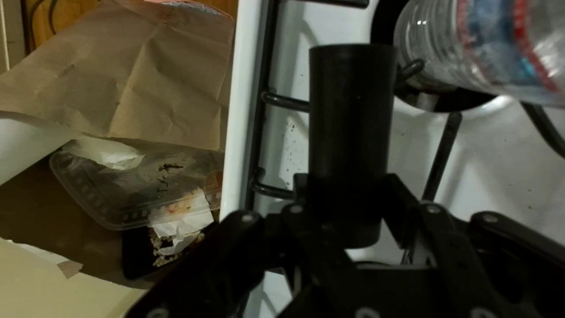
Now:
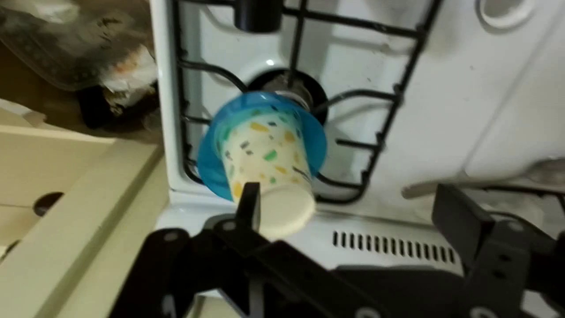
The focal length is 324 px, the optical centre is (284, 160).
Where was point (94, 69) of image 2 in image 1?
[145, 209]
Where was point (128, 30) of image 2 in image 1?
[188, 171]
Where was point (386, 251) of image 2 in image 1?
out of view
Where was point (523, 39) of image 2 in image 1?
out of view
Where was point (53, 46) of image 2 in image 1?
[110, 185]
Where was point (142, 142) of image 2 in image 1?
hidden
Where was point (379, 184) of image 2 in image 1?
out of view
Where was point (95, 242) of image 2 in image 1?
out of view
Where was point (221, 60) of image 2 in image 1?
hidden
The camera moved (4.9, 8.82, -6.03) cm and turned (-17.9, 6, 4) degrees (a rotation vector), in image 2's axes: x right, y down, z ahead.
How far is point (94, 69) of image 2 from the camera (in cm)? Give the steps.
Same point in image 1: (145, 209)
Lens distortion: small
With the camera's turn undone = (145, 209) rotated by (17.9, -6, -4) degrees = (104, 118)
Shift in y = 118 - 69 = 49 px
Pixels from centre = 118 - 160 = -42 px
Depth = (focal length * move down - pixels from centre * move ahead) / shift = (324 * 8.82 - (-42) * (-6.03)) / 49 = (2857.68 - 253.26) / 49 = 2604.42 / 49 = 53.2 cm
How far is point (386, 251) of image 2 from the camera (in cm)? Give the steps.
Same point in image 1: out of view, so can't triangulate
Estimated depth: about 40.5 cm
